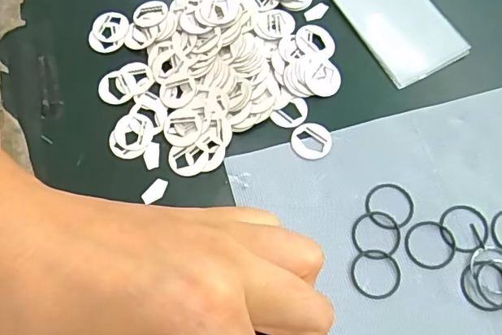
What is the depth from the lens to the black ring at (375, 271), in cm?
20.3
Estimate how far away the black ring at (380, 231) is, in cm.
20.9
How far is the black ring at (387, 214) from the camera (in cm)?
21.2
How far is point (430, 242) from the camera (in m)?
0.205
